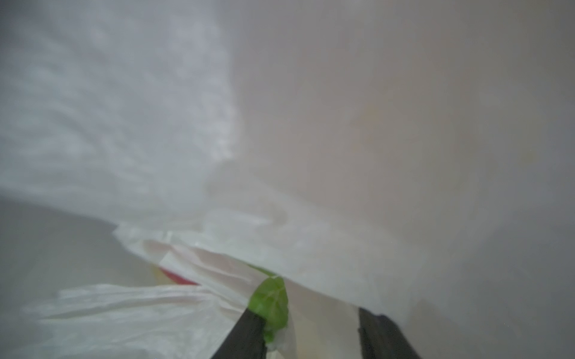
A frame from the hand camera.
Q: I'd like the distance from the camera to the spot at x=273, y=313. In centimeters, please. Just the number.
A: 7.6
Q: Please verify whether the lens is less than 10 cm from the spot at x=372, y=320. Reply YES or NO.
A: YES
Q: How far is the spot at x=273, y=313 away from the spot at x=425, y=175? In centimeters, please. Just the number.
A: 15.6
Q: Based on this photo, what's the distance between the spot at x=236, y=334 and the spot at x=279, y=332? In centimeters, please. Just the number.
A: 1.7
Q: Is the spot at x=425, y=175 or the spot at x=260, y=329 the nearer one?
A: spot at x=260, y=329
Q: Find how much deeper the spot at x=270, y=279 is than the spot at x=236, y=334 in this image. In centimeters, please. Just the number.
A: 2.2
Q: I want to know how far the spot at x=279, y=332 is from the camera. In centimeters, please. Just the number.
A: 7.6
